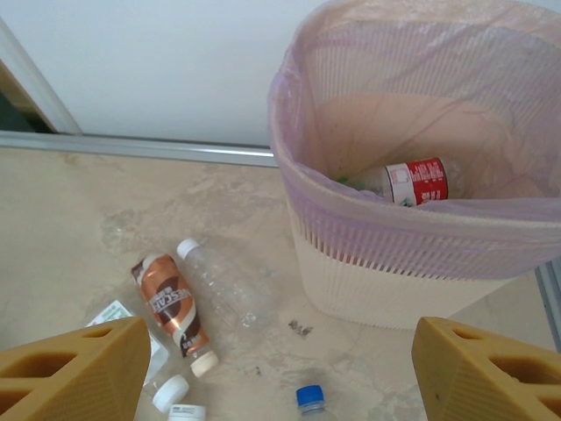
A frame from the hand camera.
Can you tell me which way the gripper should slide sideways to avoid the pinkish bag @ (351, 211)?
left

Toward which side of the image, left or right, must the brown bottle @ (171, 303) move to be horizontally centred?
right

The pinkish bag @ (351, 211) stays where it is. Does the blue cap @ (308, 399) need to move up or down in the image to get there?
up

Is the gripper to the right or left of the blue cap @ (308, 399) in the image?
left

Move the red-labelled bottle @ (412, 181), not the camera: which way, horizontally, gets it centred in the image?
left

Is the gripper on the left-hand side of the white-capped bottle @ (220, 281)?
no

